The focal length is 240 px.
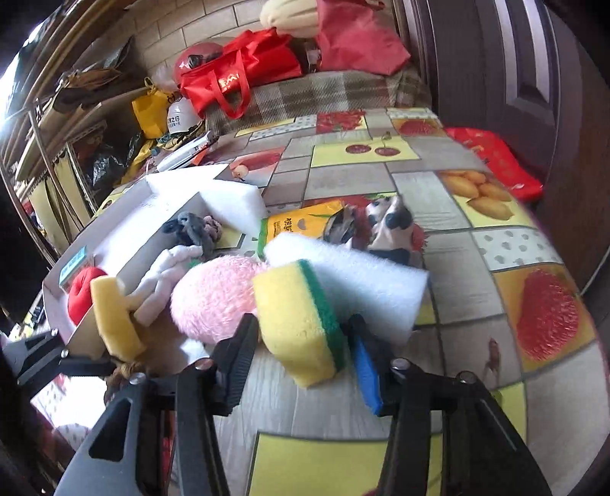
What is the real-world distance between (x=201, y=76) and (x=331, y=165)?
25.97 inches

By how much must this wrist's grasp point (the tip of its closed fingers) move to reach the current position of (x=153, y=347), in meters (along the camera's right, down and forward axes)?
(-0.121, 0.035, 0.022)

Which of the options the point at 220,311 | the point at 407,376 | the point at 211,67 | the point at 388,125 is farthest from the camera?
the point at 211,67

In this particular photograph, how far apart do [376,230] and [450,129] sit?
2.238 feet

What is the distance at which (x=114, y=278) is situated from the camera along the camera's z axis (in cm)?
13.2

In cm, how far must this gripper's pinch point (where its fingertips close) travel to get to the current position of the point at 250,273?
4.3

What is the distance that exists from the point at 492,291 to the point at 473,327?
0.114 ft

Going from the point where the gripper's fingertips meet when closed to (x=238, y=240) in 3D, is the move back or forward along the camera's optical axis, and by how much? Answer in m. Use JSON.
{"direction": "forward", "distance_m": 0.098}

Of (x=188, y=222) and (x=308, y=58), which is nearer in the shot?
(x=188, y=222)

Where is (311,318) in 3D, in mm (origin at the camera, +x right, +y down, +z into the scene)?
(4, 23, 88)

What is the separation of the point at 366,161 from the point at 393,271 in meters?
0.242

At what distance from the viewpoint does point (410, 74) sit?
447 mm

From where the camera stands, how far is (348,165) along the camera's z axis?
29.6 centimetres

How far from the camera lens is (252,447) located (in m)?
0.096

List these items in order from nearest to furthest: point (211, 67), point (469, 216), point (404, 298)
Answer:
point (404, 298) → point (469, 216) → point (211, 67)

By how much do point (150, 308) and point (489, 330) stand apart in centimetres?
24.4

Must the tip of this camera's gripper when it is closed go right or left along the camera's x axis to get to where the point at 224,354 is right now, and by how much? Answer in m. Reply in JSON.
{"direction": "left", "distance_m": 0.032}

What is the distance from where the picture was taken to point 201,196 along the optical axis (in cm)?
23.7

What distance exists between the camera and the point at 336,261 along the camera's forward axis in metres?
0.111

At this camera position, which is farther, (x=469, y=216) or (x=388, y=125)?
(x=388, y=125)

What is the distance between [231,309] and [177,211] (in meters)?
0.153

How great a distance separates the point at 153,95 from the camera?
672mm

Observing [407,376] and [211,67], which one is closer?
[407,376]

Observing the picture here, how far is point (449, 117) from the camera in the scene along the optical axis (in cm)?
51.3

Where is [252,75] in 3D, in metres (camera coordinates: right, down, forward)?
(-0.148, -0.538, 0.528)

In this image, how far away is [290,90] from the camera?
0.575 meters

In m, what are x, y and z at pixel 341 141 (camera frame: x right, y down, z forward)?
(0.067, -0.202, 0.369)
